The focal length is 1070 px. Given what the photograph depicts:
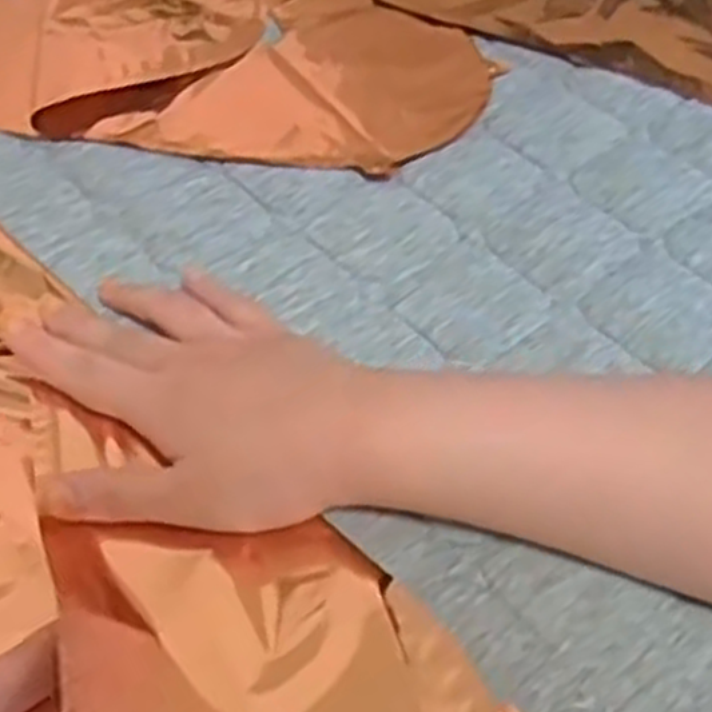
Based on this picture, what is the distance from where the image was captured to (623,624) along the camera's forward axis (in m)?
0.41

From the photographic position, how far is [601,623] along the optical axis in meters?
0.41

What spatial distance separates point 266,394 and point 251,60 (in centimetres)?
26.1

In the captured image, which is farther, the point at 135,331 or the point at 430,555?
the point at 135,331

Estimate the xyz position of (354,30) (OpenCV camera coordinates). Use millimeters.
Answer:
(-1, -197, 629)

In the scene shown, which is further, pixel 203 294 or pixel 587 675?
pixel 203 294

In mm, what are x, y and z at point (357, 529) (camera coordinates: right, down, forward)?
(1, 69, 440)

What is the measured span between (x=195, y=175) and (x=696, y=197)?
0.870 feet

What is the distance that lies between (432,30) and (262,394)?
0.30 metres

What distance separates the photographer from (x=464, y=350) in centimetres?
48.9

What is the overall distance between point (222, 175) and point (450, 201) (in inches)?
4.76

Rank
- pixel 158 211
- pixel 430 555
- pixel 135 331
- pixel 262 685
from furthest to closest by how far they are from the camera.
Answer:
pixel 158 211
pixel 135 331
pixel 430 555
pixel 262 685

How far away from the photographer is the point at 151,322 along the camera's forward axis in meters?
0.48

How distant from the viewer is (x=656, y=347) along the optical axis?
48.6cm

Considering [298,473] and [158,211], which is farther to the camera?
[158,211]

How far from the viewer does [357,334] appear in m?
0.50

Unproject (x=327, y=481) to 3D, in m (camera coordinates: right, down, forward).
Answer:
(-0.010, 0.047, 0.414)

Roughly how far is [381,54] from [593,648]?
1.187 ft

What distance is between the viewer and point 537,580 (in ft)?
1.37

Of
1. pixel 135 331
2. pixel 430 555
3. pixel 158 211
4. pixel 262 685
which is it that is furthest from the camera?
pixel 158 211

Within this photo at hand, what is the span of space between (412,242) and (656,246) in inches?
4.87

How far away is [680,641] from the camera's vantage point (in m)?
0.41

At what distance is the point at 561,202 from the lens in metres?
0.54
